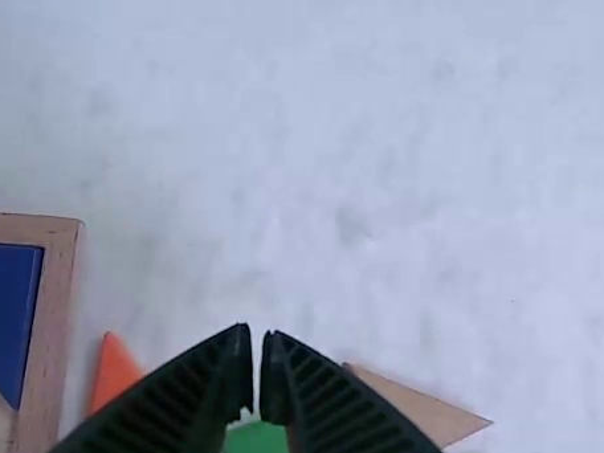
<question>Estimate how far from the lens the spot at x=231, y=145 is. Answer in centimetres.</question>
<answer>~19.4 cm</answer>
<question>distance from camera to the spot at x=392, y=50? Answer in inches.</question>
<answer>~8.1 in</answer>
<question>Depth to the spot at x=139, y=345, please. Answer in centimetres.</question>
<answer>~17.8 cm</answer>
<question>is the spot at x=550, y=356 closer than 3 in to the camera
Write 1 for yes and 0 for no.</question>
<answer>0</answer>
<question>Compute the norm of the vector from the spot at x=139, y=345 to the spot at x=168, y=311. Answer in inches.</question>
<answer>~0.5 in</answer>
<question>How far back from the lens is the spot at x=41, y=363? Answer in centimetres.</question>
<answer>~16.7 cm</answer>
